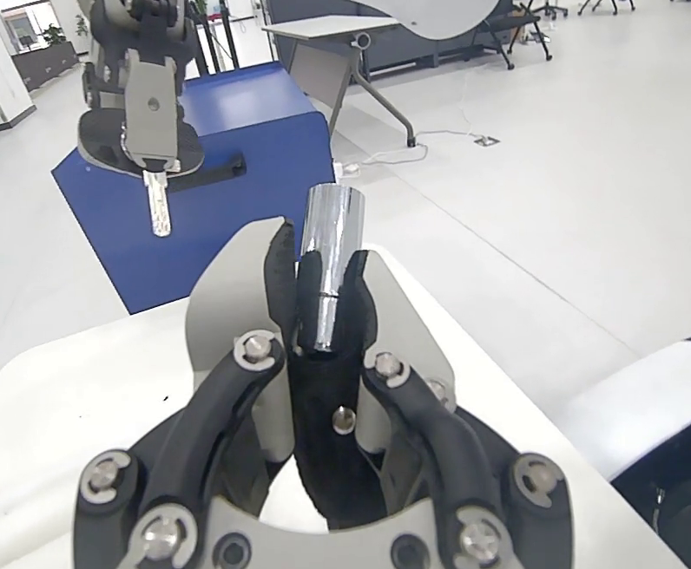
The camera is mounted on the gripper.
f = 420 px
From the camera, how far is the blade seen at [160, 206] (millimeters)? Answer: 192 millimeters.
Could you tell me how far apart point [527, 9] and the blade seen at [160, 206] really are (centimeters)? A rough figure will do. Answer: 531 centimeters.
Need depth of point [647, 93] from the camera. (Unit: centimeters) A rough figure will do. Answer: 285 centimeters.
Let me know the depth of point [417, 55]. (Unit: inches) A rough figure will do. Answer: 162 inches.
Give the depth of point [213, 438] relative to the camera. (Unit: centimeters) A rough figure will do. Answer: 7 centimeters.
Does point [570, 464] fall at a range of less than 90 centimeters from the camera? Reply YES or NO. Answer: YES.
